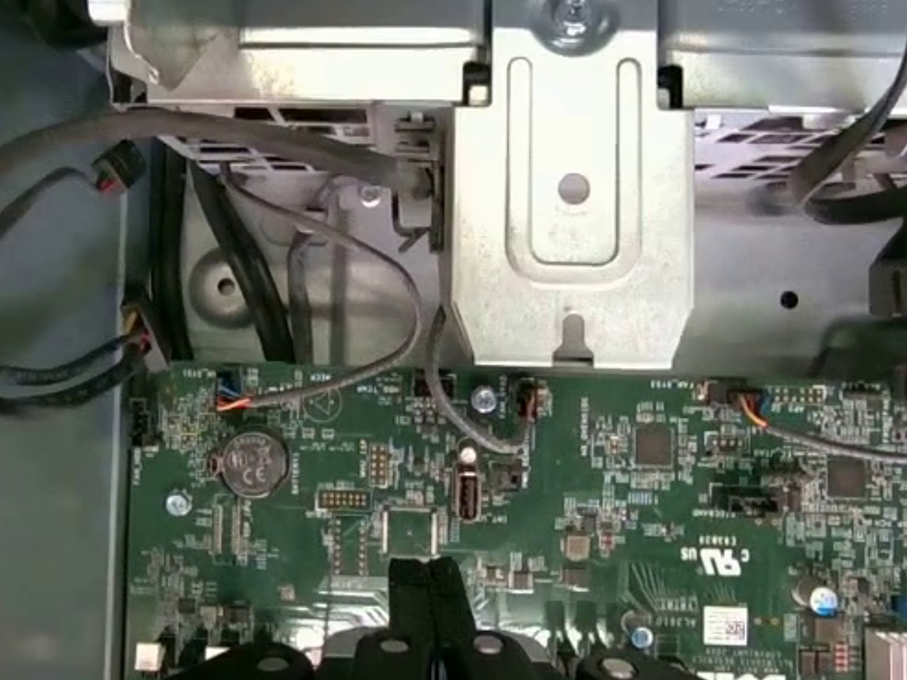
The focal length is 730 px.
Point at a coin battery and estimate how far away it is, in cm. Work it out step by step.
Position in the image: (255, 461)
Opposite edges: (254, 430), (254, 498)
Apparent size = 498 - 430 = 68 px
Real size ≈ 2.1 cm
Depth = focal length × real size / apparent size = 730 × 2.1 / 68 = 22.5 cm
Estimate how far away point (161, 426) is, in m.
0.23
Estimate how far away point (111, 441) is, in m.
0.22
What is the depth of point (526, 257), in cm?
14.5
